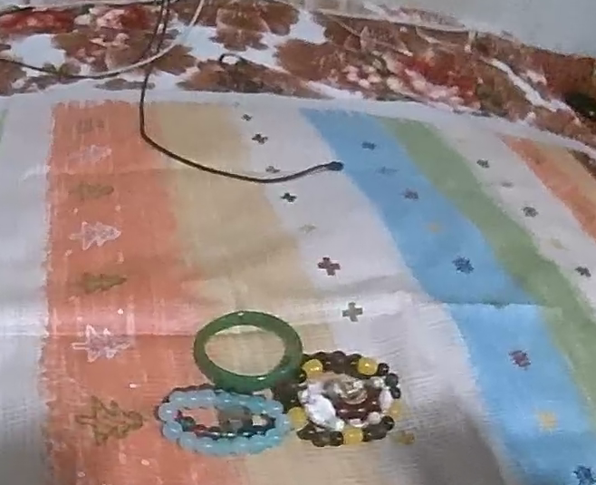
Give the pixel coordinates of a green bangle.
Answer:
(247, 351)

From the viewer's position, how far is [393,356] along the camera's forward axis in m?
0.404

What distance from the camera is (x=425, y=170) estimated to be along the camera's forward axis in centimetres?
67.9

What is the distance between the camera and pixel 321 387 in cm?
36.6

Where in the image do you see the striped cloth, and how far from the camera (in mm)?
(27, 361), 324 mm

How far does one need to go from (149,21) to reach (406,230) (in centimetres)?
59.9

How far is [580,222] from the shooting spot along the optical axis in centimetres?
69.4

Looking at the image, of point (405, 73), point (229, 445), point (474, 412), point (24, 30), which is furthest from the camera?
point (405, 73)

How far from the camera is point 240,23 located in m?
0.913

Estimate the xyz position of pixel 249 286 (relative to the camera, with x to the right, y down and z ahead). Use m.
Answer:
(-0.038, 0.034, 0.433)

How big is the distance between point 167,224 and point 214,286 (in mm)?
87

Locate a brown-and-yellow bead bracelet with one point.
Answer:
[346, 400]

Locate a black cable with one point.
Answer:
(144, 107)

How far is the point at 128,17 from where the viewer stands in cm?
87.4

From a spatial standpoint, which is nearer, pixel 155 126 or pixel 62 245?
pixel 62 245

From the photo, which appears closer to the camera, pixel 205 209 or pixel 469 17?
pixel 205 209

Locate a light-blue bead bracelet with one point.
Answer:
[221, 422]

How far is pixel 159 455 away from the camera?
0.965ft

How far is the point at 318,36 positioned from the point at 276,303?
66.2cm

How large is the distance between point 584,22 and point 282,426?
130.8 cm

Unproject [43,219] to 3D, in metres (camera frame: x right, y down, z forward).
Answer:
(-0.218, -0.027, 0.450)

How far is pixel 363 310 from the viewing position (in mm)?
436
